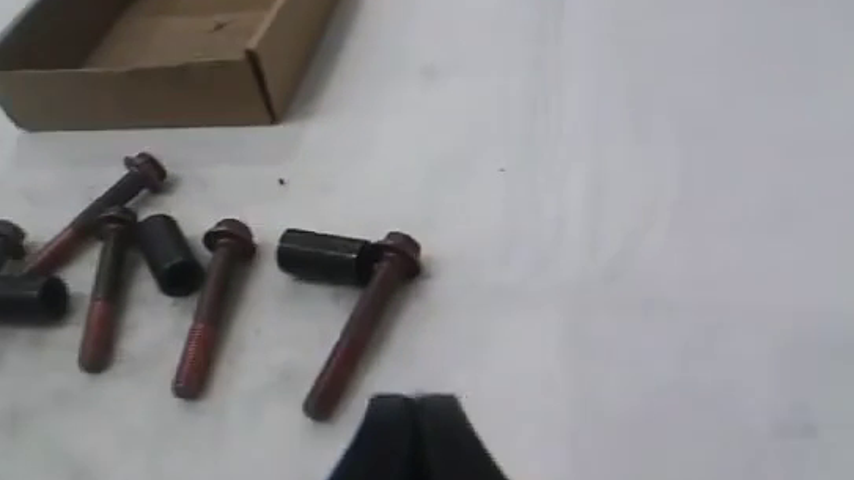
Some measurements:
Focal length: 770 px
the short black cylindrical sleeve est. width:
17 mm
the open brown cardboard box camera depth:
369 mm
farther from viewpoint the coppery-red steel bolt vs the white counter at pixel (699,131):
the white counter
viewer distance to the short black cylindrical sleeve:
282 mm
